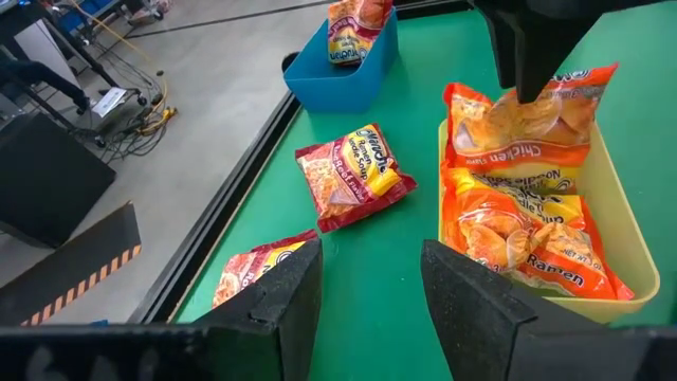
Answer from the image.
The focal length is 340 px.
Does reaching the yellow bin @ [626, 250] mean moving the hand left or right?
[A] left [B] right

[B]

Gripper-to-blue bin @ [332, 89] alignment offset, please.
[A] left by 1 inch, down by 1 inch [B] left by 1 inch, up by 1 inch [C] right by 1 inch, down by 1 inch [D] right by 1 inch, up by 1 inch

[B]

How far must the end effector move forward until its tips are level with the blue bin @ [332, 89]?
[A] 26 inches [B] 44 inches [C] 74 inches [D] 16 inches

[D]

